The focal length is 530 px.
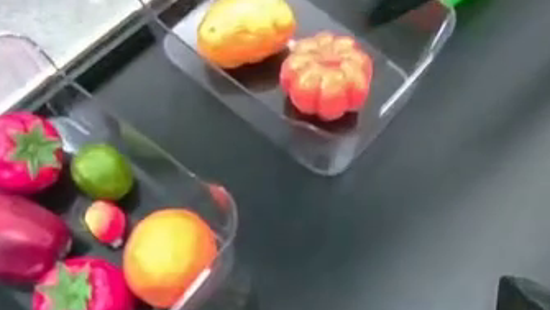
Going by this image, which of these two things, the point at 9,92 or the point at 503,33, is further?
the point at 503,33

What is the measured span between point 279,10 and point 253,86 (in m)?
0.076

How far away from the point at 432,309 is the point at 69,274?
0.291 meters

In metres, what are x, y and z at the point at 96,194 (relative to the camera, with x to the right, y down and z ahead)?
(-0.148, 0.034, 0.461)

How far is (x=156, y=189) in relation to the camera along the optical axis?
1.619 feet

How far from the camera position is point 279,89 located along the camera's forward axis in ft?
1.751

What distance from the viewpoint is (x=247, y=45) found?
19.79 inches

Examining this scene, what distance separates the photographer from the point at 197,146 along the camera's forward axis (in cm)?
51.3

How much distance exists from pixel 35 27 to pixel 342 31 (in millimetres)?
1340

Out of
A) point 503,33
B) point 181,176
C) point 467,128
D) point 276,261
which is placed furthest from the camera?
point 503,33

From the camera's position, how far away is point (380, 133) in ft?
1.683

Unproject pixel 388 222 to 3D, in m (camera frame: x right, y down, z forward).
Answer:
(0.104, 0.061, 0.475)

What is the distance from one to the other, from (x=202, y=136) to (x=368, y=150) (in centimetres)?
15.7

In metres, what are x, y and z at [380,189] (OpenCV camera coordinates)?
(0.098, 0.032, 0.488)

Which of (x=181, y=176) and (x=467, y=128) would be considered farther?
(x=467, y=128)

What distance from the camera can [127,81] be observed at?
0.545 meters

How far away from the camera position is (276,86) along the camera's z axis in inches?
21.08

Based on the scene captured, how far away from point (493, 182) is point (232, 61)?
0.272 m

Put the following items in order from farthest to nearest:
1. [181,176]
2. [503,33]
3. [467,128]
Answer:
[503,33] → [467,128] → [181,176]

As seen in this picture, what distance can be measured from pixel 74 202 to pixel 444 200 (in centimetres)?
33.5

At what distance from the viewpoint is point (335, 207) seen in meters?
0.482

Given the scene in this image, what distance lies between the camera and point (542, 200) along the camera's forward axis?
18.84 inches

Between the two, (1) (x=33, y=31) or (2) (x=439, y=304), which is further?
(1) (x=33, y=31)
